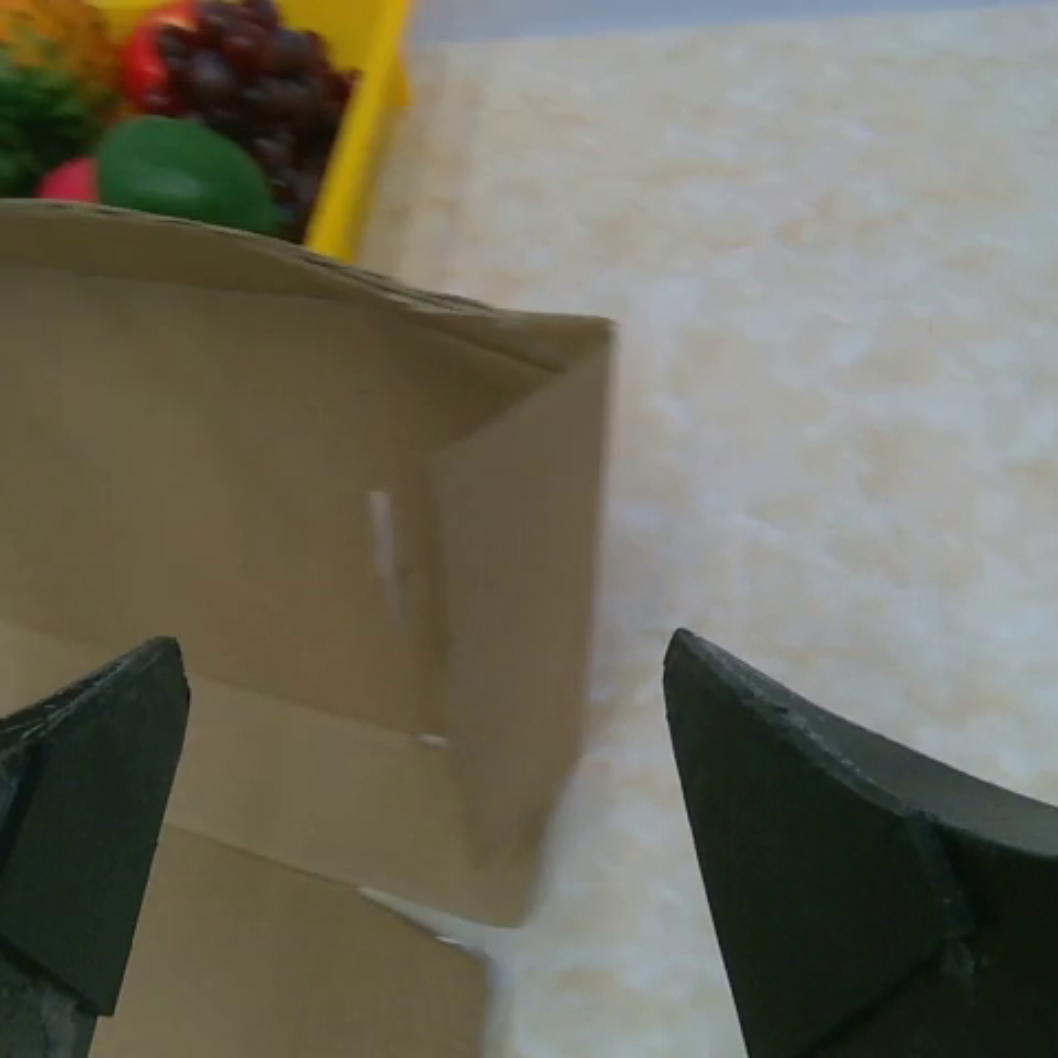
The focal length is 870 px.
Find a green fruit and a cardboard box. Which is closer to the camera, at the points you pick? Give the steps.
Green fruit: at (168, 166), depth ~ 35.9 cm
Cardboard box: at (93, 430), depth ~ 26.7 cm
Compare the depths: 26.7 < 35.9
Answer: cardboard box
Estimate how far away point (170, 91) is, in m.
0.42
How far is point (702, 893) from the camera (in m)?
0.29
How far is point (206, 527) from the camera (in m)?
0.28
